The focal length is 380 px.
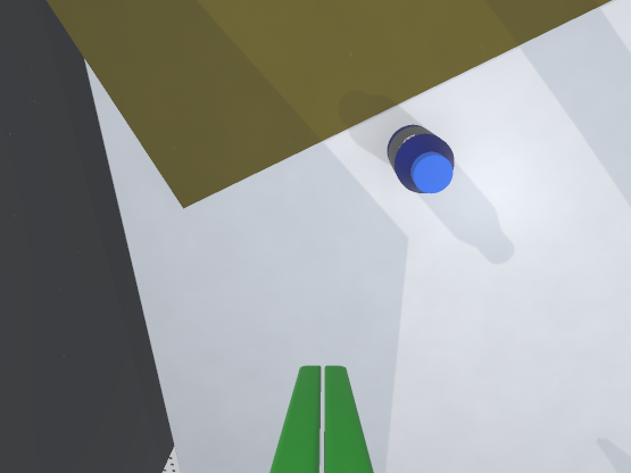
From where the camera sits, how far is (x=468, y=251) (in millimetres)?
426

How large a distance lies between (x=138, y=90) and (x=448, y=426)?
575 millimetres

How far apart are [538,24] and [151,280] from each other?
19.12 inches

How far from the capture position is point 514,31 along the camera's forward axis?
338 millimetres

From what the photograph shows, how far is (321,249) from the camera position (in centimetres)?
43.8

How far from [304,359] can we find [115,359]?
1.308 feet

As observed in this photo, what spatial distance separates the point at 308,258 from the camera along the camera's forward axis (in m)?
0.443

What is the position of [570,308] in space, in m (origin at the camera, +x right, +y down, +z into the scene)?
(0.308, 0.088, 0.445)

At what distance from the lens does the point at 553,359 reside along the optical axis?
0.476m

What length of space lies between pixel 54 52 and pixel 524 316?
717 millimetres

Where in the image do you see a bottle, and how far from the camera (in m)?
(421,159), 0.287 m

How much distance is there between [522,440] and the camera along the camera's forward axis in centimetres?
53.4

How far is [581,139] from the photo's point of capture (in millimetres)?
370

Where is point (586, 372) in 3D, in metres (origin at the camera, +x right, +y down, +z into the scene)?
(0.355, 0.179, 0.480)

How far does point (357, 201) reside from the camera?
0.412m
